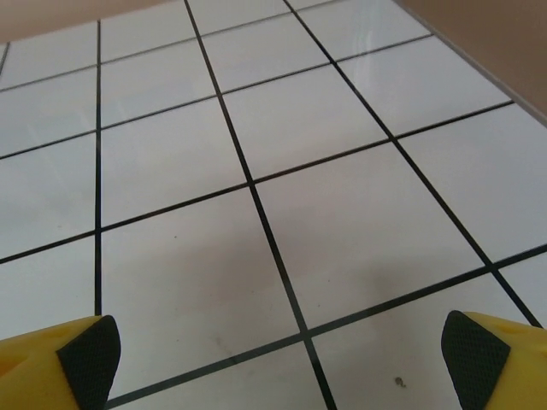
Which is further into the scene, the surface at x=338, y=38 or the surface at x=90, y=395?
Looking at the surface at x=338, y=38 and the surface at x=90, y=395, the one further back is the surface at x=338, y=38.

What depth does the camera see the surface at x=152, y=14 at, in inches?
From the viewpoint of this photo, the surface at x=152, y=14 is 14.7 inches away.

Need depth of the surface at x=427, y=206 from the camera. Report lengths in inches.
The surface at x=427, y=206 sits 7.7 inches from the camera.

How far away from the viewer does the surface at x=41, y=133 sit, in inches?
The estimated depth of the surface at x=41, y=133 from the camera is 10.7 inches.

